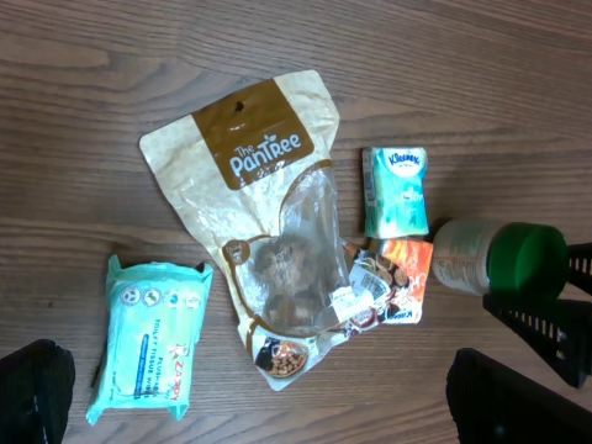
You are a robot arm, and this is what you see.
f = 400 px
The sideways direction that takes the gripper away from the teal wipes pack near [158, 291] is right.
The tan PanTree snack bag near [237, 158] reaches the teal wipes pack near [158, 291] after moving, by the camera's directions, 2.3in left, 3.8in down and 0.3in forward.
